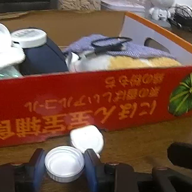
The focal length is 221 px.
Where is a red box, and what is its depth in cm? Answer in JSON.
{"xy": [36, 106], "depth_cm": 16.5}
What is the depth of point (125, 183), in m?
0.083
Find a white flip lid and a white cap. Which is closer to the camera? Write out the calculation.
White flip lid: at (86, 139), depth: about 18.2 cm
White cap: at (65, 167), depth: about 14.5 cm
Comparison: 14.5 < 18.2
Closer to the camera: white cap
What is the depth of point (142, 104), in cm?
19.7
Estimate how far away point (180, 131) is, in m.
0.213
